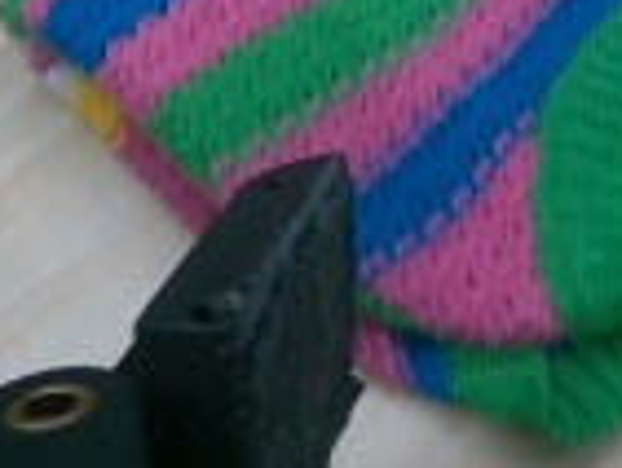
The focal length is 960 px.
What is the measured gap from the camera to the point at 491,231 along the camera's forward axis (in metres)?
0.156

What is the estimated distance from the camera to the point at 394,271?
15.2cm

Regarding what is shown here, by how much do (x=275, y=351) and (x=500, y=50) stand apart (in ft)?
0.364

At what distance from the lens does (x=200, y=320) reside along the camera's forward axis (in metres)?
0.075

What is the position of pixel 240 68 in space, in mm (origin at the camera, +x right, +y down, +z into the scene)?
(-11, -28, 168)

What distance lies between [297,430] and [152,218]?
0.338 feet

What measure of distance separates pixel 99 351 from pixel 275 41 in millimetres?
60

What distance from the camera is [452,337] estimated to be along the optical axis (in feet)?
0.504

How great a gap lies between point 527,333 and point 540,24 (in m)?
0.062

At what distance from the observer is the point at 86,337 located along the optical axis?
0.174 meters

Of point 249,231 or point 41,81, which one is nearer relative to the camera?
point 249,231

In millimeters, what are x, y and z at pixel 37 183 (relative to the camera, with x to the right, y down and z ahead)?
(-48, -10, 189)

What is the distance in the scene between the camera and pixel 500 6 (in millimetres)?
180

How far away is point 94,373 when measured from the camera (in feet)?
0.252

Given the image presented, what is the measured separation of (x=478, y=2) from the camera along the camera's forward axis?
18.1cm

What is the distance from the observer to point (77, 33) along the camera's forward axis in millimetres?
173

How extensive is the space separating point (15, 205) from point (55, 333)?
2.7 centimetres

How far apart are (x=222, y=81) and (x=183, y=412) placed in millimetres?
99

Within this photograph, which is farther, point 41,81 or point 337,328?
point 41,81

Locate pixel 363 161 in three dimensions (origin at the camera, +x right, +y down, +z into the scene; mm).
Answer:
(9, -12, 161)
